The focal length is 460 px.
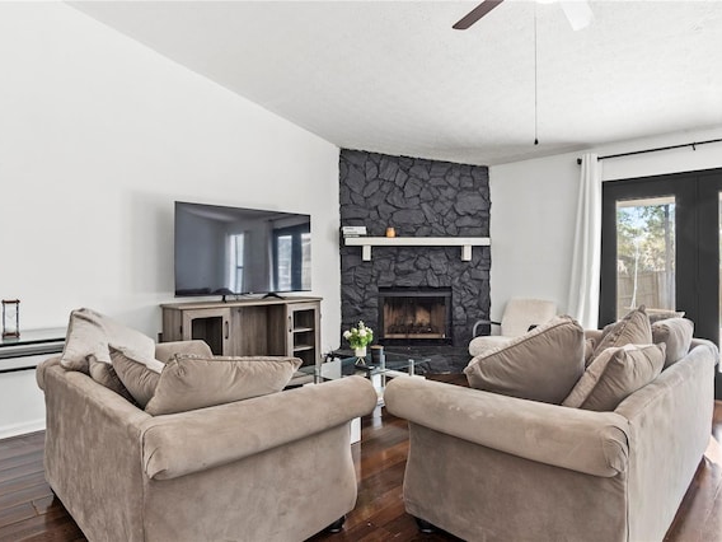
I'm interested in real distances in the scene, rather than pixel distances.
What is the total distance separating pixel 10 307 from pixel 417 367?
345 cm

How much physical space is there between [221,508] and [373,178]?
14.6ft

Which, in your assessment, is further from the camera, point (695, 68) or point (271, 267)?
point (271, 267)

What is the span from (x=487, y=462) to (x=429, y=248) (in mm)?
3976

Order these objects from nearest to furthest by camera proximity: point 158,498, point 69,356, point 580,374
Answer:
point 158,498 → point 580,374 → point 69,356

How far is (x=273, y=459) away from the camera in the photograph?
1.67m

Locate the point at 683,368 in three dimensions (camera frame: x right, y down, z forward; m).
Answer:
(1.48, 0.45, 2.07)

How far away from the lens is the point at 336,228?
544 centimetres

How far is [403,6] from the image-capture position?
9.06 ft

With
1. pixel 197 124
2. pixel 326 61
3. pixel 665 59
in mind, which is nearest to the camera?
pixel 665 59

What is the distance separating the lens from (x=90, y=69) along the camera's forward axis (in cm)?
365

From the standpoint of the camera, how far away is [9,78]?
3.26 meters

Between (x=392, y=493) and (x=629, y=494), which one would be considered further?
(x=392, y=493)

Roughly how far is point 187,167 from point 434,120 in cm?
235

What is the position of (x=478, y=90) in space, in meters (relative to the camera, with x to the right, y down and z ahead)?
(0.96, -1.46, 3.69)

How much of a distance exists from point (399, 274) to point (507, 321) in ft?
4.49

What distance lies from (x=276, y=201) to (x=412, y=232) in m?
1.67

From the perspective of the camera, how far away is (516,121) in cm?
421

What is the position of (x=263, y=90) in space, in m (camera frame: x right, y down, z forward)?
(-0.92, -1.71, 4.36)

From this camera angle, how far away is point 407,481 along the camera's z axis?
79.3 inches

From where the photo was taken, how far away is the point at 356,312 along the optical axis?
545cm

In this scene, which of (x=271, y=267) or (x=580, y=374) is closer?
(x=580, y=374)

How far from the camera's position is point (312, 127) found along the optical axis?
5031 mm
